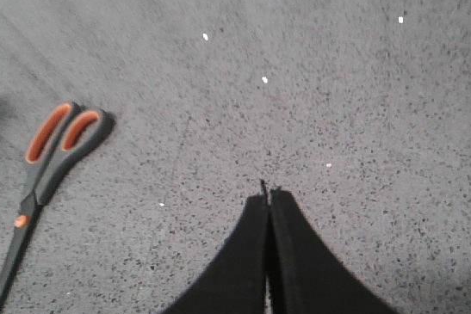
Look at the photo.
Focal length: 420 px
- What lateral correction lines the TCP up with the scissors near 57,147 (millimetres)?
- 184 millimeters to the left.
- Looking down the gripper's axis, how far ahead of the tips is the scissors near 57,147 (millimetres)?
- Roughly 239 millimeters.
